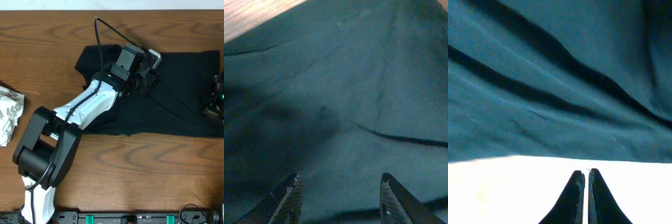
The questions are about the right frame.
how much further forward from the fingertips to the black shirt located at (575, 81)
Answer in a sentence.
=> Only counting the approach direction, the black shirt located at (575, 81) is forward of the fingertip plane by 87 millimetres.
